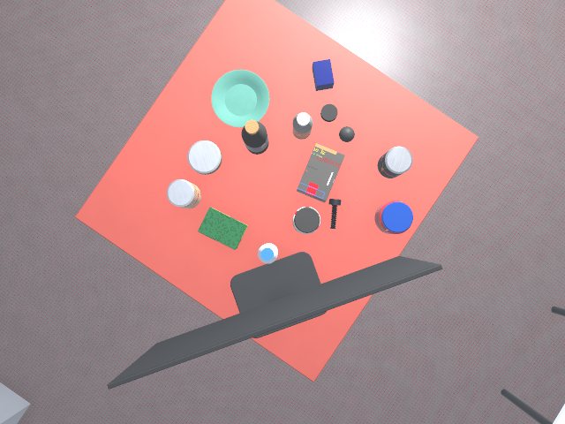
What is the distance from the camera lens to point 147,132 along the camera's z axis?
150.7 cm

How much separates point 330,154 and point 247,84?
0.289m

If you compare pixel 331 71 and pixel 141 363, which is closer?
pixel 141 363

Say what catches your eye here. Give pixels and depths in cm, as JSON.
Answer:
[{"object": "bottle", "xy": [267, 253], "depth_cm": 136.8}]

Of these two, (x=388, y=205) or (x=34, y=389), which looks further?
(x=34, y=389)

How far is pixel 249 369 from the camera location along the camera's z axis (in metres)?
2.285

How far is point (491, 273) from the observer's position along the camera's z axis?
229.1 cm

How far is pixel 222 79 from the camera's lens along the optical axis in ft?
4.890

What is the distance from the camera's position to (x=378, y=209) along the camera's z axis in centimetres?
146.8

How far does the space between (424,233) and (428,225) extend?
0.118ft

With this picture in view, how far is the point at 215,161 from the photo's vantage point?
1.468 meters

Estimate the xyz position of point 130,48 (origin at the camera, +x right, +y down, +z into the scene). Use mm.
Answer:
(-612, -658, 2334)

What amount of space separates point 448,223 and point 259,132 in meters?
1.233

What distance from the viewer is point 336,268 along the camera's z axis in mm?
1491

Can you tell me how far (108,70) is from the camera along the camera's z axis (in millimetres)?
2332

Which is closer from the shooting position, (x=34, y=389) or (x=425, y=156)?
(x=425, y=156)

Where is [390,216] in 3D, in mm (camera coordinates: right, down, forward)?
(259, 12, 1390)

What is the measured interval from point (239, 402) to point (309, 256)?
3.431 feet
